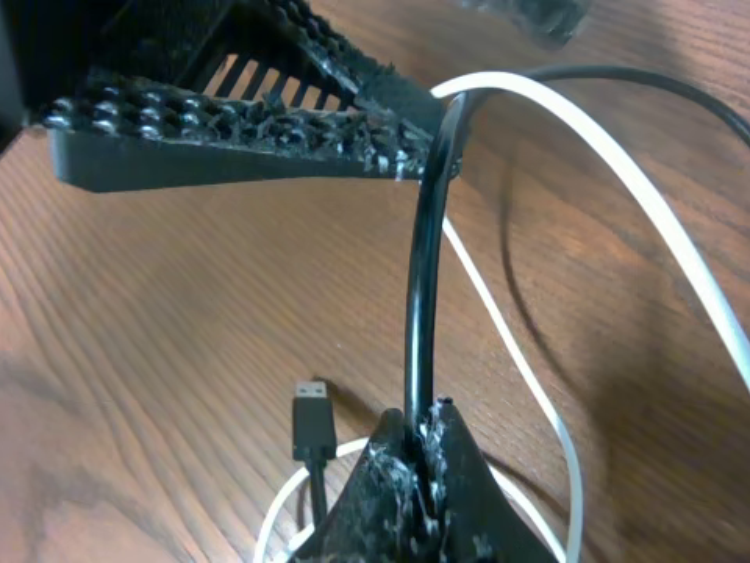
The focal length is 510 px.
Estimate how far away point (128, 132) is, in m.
0.086
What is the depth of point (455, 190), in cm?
22.3
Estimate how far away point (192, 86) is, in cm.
10.4
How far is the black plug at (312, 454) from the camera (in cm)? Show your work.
Physical size ≈ 1.4 cm
Endpoints: (292, 454), (335, 454)
Apparent size = 335 - 292 = 43 px
Distance = focal length × physical size / apparent size = 510 × 1.4 / 43 = 16.6 cm
